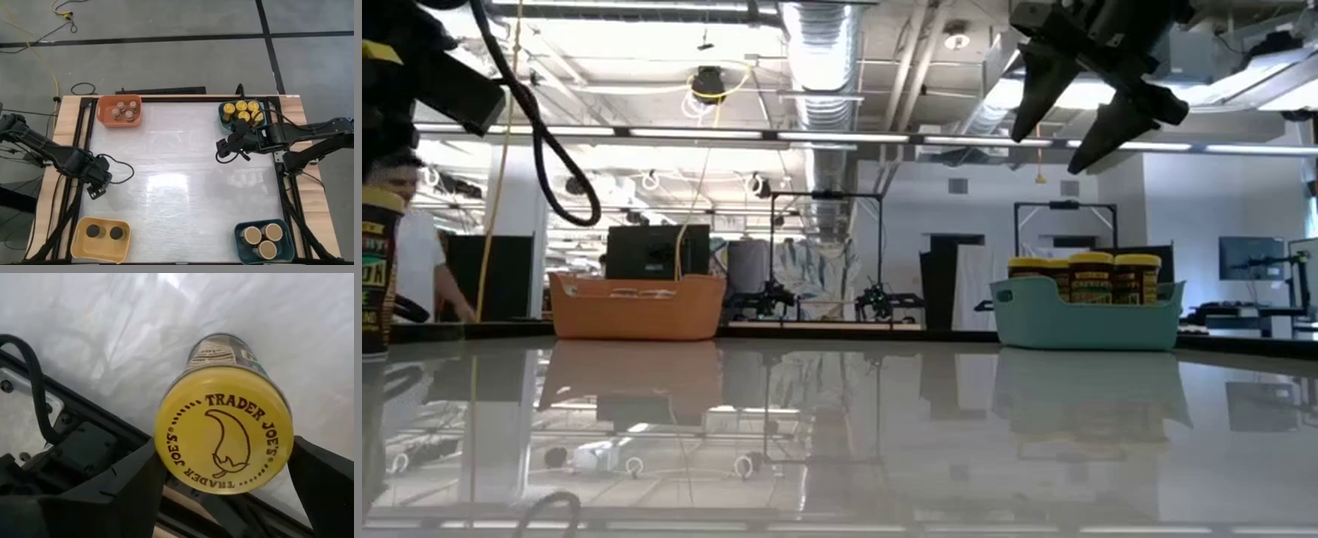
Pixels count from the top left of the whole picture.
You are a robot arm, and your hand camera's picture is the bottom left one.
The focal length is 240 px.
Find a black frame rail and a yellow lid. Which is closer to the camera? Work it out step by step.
Black frame rail: at (100, 413), depth ≈ 19.5 cm
Yellow lid: at (224, 440), depth ≈ 8.1 cm
Compare the depths: 8.1 < 19.5
Closer to the camera: yellow lid
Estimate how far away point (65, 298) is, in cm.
16.9
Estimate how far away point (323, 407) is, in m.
0.190
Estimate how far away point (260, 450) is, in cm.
8.2
